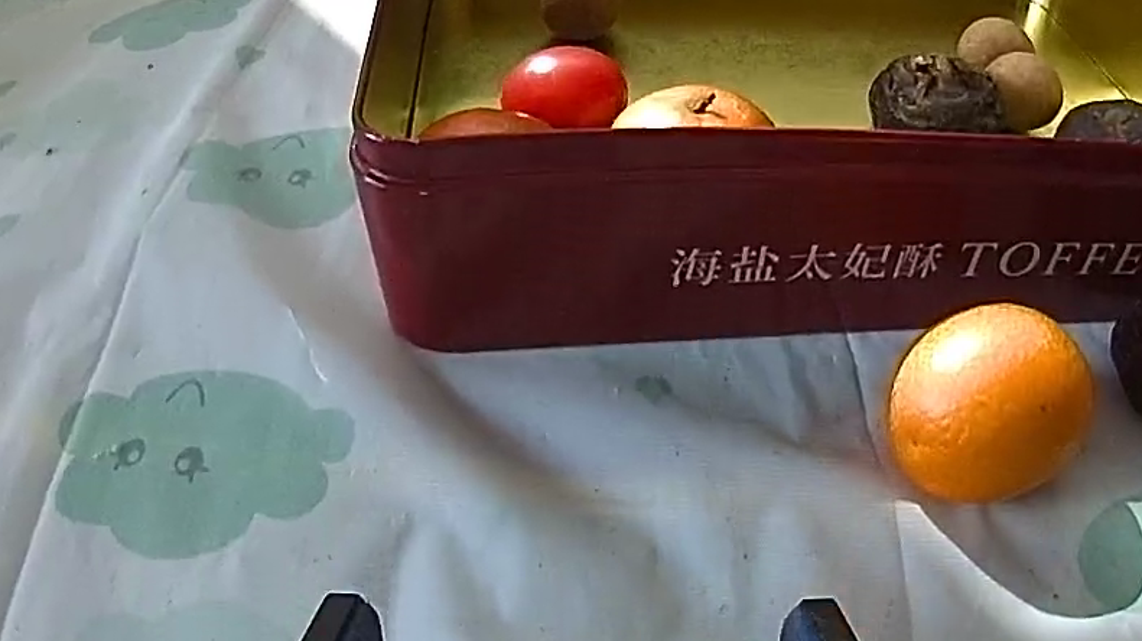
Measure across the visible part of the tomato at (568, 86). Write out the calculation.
Real size ≈ 3.0 cm
Endpoints: (501, 86), (627, 86)
Apparent size = 627 − 501 = 126 px
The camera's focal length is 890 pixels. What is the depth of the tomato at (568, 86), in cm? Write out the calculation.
Depth = focal length × real size / apparent size = 890 × 3.0 / 126 = 21.2 cm
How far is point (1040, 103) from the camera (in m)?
0.224
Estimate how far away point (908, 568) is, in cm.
15.0
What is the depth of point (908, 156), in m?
0.152
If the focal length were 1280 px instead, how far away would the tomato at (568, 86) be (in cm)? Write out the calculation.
Depth = focal length × real size / apparent size = 1280 × 3.0 / 126 = 30.5 cm
